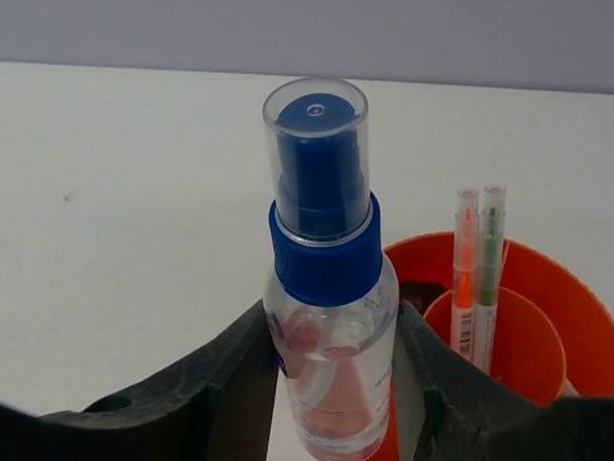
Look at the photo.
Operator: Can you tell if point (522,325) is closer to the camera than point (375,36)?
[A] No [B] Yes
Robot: B
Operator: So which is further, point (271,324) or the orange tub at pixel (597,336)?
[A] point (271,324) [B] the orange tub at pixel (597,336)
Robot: B
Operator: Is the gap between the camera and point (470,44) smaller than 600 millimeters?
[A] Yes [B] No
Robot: A
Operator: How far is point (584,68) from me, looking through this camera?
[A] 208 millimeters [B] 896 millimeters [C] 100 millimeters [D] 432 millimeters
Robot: D
